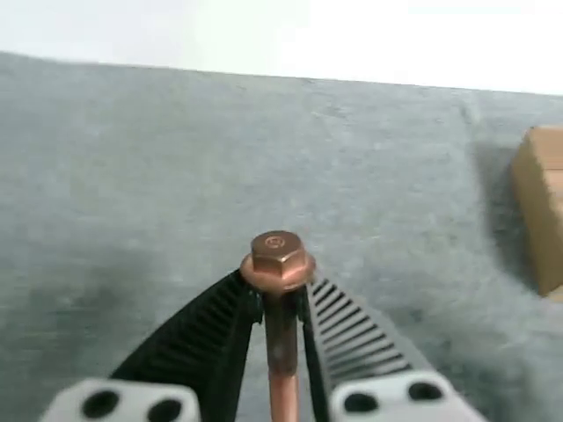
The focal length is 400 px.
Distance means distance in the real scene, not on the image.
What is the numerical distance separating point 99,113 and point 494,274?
1.415ft

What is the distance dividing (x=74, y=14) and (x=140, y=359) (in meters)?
0.509

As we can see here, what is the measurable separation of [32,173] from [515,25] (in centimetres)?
52.2

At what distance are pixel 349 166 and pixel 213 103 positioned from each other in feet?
0.591

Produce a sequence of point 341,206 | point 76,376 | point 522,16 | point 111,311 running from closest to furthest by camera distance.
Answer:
point 76,376 < point 111,311 < point 341,206 < point 522,16

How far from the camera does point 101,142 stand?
0.421 m

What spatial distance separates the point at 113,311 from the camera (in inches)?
11.85

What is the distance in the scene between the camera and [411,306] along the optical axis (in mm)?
308

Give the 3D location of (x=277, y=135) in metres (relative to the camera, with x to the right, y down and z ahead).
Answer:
(-0.004, -0.081, 0.429)

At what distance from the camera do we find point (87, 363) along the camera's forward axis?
10.88 inches

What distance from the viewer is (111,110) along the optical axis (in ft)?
1.493

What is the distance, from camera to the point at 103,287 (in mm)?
314

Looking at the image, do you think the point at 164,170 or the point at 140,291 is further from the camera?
the point at 164,170

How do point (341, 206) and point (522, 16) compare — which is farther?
point (522, 16)

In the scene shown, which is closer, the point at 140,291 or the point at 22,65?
the point at 140,291

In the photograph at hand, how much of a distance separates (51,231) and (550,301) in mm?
416

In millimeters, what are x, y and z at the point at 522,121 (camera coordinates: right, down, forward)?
(272, -100, 449)

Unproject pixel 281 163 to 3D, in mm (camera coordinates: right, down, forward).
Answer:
(-1, -48, 404)

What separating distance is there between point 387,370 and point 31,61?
60.1cm

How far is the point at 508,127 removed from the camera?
0.441 metres

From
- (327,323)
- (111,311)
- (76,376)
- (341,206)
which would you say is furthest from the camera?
(341,206)

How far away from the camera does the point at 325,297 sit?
106 millimetres

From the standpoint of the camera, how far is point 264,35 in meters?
0.462
